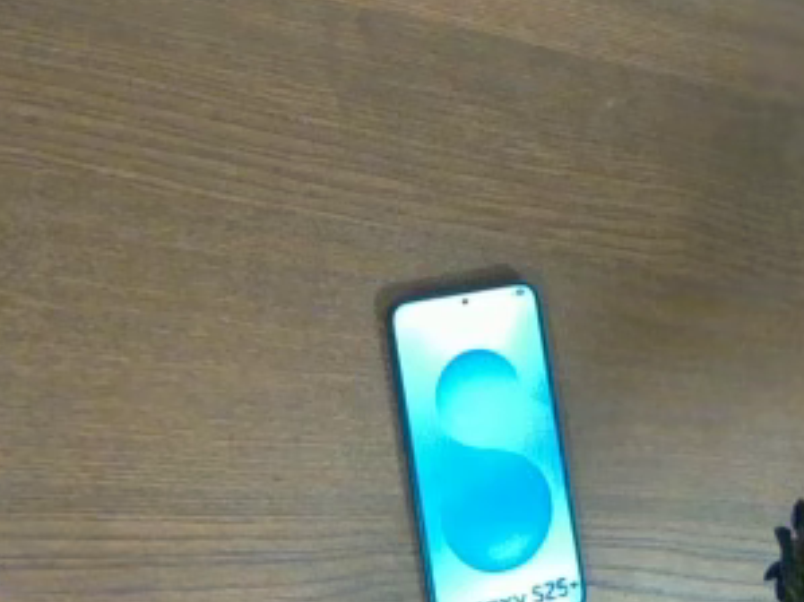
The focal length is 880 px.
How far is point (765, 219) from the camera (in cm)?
47.9
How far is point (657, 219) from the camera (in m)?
0.46
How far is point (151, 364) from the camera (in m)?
0.37
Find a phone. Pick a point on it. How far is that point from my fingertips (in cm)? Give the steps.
Where the fingertips would meet: pixel (391, 541), depth ≈ 9.5 cm
Phone: pixel (490, 482), depth ≈ 40.4 cm
Ahead = object depth − fingertip depth = 40.4 − 9.5 = 30.9 cm
Right of the fingertips ≈ 4.3 cm
Down from the fingertips ≈ 8.2 cm
Total distance = √(ahead² + right² + down²) = √(30.9² + 4.3² + 8.2²) = 32.3 cm
